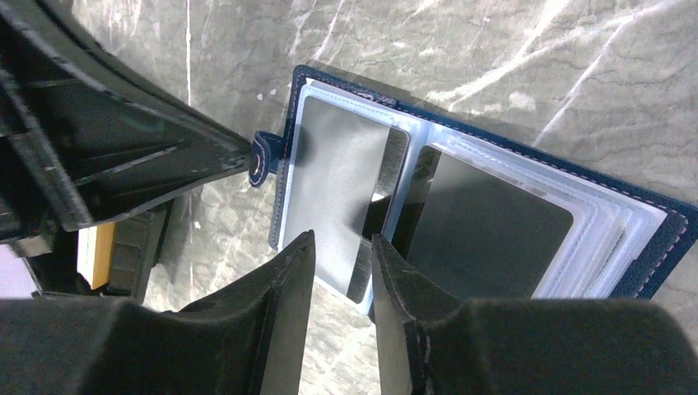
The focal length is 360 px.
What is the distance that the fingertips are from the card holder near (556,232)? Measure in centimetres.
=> 7.9 centimetres
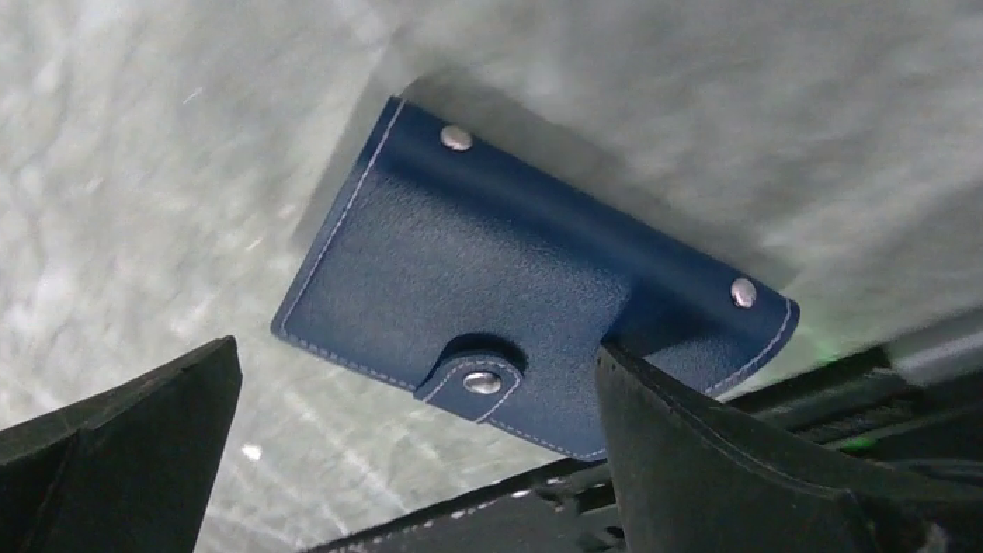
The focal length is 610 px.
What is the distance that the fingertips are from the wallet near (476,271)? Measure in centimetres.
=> 2.7 centimetres
